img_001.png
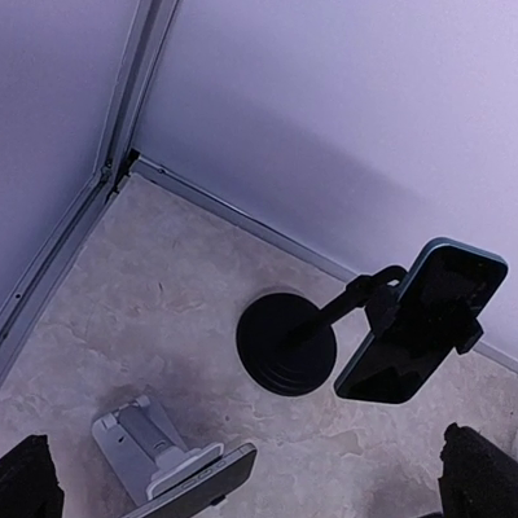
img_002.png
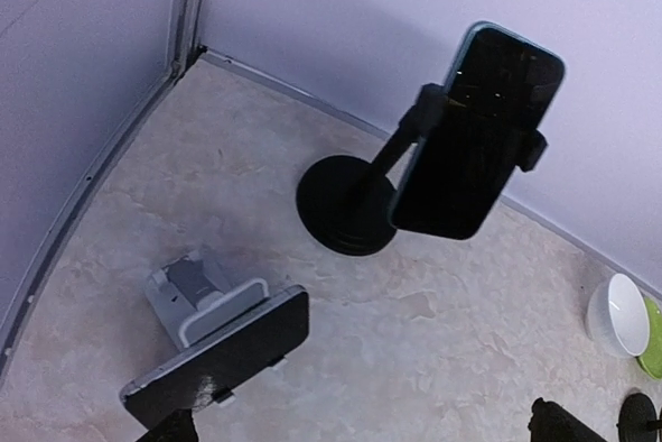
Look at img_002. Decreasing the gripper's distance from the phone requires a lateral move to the right.
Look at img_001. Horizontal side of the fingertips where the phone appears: right
